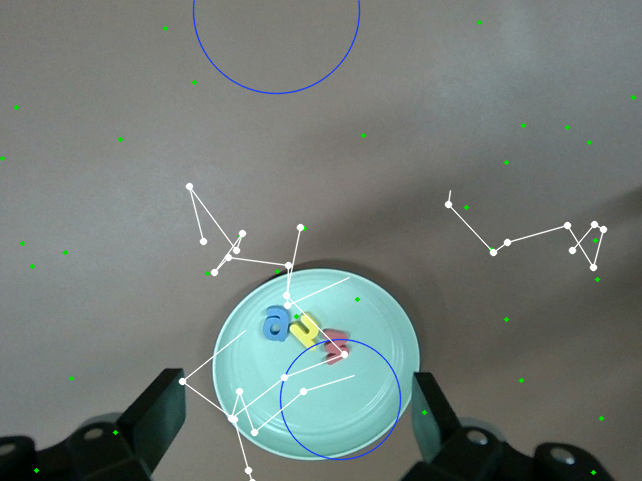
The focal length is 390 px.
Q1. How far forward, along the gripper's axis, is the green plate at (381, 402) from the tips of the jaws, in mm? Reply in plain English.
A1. Close to 224 mm.

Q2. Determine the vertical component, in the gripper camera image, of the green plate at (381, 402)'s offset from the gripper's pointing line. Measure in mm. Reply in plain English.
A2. About 120 mm down.

